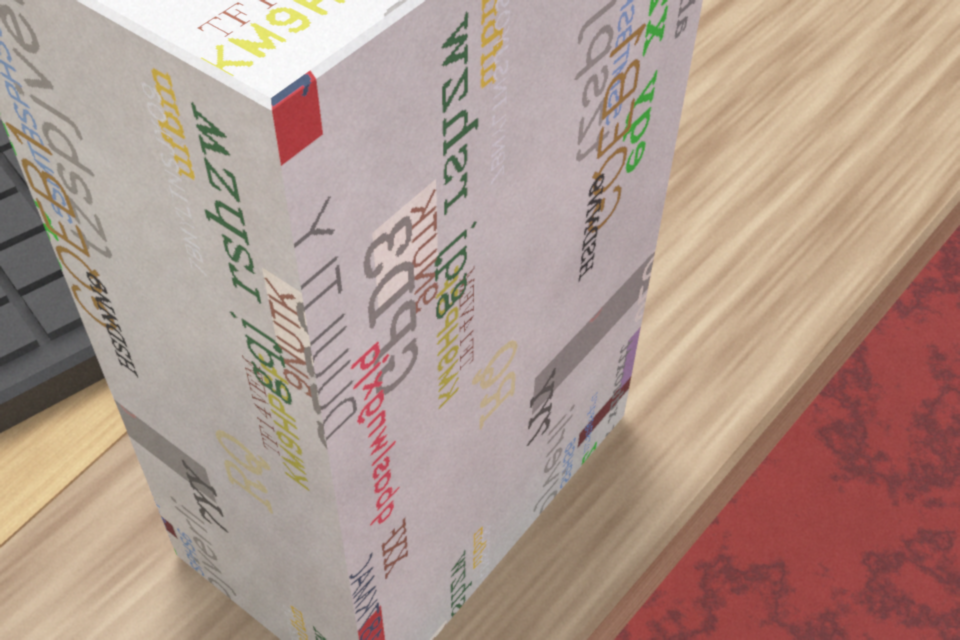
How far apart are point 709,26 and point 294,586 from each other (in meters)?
0.273

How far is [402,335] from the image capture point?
0.557 feet

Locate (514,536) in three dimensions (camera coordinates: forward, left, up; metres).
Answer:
(0.272, -0.008, -0.052)

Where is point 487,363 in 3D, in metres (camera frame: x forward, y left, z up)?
(0.203, -0.001, -0.008)

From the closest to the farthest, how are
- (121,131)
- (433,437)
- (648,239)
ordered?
(121,131) < (433,437) < (648,239)

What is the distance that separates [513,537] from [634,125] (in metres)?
0.112

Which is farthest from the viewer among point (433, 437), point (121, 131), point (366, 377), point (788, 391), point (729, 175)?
point (729, 175)

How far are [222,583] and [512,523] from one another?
6.8 cm

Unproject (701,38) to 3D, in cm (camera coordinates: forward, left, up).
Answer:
(40.7, -7.9, 10.1)

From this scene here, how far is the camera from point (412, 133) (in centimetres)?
14.4

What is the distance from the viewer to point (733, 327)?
1.052 feet

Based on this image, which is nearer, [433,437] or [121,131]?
[121,131]

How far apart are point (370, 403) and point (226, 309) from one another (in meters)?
0.027

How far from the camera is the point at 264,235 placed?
138mm

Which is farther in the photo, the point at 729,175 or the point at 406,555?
the point at 729,175

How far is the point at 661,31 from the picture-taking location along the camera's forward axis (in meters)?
0.193

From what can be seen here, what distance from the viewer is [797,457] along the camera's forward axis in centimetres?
113.2

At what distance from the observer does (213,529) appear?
23.7 cm

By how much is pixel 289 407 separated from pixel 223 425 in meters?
0.029

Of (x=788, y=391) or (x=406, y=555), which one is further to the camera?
(x=788, y=391)

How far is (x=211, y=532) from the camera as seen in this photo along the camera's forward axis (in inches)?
9.41

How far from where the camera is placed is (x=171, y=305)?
172mm

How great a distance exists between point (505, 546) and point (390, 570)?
0.197ft
